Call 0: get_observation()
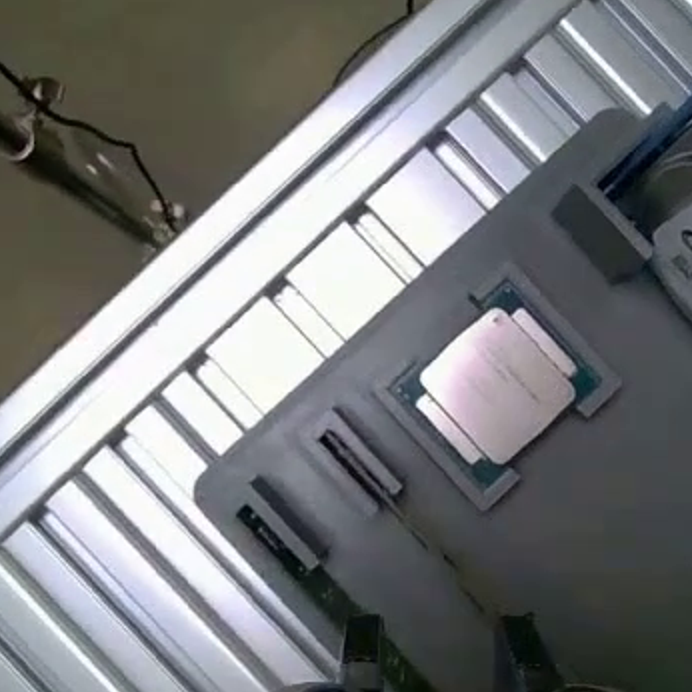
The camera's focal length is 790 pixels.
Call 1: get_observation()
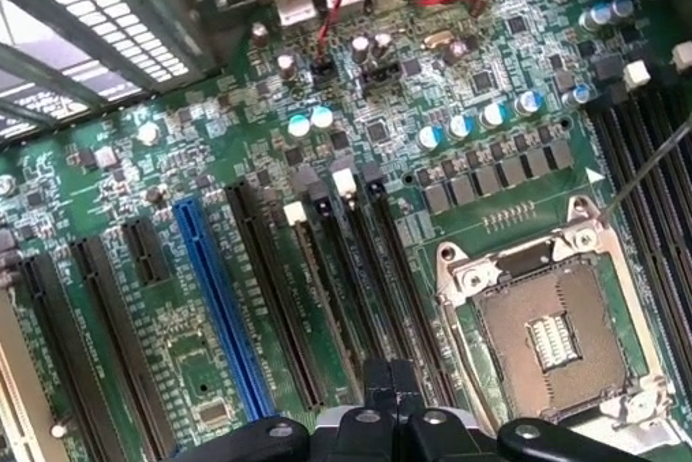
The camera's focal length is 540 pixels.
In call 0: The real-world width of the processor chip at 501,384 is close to 4 cm.
